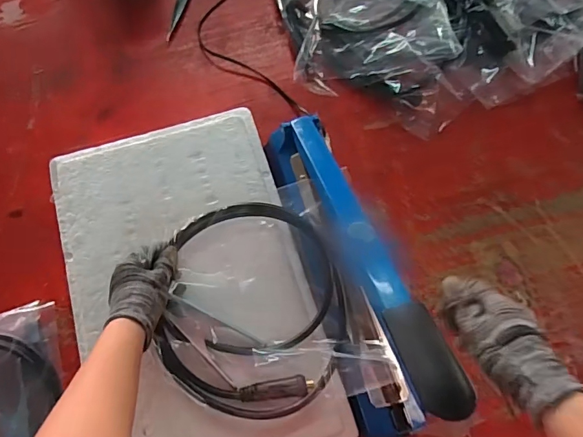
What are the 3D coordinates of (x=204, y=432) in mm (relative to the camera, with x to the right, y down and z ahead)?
(-97, 231, 492)

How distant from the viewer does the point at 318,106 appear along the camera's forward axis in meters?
0.68

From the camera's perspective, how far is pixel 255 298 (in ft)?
1.78

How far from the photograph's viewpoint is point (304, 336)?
53.0 cm

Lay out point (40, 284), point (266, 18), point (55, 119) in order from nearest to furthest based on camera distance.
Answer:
point (40, 284) → point (55, 119) → point (266, 18)

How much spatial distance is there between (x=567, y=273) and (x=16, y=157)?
77.9 centimetres

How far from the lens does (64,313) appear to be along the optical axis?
54.3 centimetres

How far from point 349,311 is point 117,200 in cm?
31.6

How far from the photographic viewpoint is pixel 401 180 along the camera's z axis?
0.67 meters

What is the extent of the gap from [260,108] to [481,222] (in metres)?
0.35

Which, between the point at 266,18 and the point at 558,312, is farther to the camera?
the point at 266,18

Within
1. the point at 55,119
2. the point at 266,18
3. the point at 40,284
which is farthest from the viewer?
the point at 266,18

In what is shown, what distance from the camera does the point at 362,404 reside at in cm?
52.4

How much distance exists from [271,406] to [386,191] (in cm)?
33.4

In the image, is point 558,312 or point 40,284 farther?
point 558,312

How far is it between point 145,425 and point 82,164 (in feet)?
1.07

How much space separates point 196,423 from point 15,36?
63.3cm

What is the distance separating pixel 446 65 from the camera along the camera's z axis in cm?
71.6

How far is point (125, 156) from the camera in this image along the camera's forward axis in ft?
1.85

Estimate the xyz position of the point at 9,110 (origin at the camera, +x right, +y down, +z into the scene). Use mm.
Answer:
(-430, -164, 620)

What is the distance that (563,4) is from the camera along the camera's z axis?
0.75 metres

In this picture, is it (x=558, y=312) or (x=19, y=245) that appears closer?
(x=19, y=245)

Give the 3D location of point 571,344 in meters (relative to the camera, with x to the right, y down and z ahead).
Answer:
(0.340, 0.155, 0.631)
